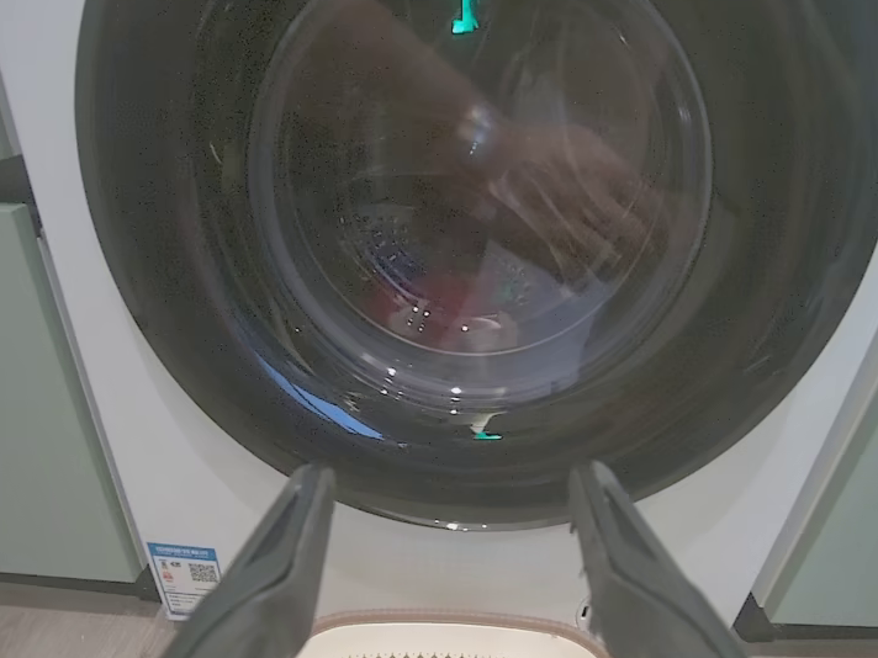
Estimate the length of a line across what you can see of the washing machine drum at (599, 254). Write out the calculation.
Actual size: about 47.9 cm
Edges: (105, 254), (869, 254)
Apparent size = 869 - 105 = 764 px
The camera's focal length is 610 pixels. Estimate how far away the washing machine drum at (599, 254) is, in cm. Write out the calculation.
Depth = focal length * actual size / apparent size = 610 * 47.9 / 764 = 38.2 cm
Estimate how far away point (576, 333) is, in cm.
46.3
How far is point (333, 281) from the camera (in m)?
0.460
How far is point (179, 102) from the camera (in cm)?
34.9
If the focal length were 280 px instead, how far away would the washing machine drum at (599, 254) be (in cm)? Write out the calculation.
Depth = focal length * actual size / apparent size = 280 * 47.9 / 764 = 17.6 cm
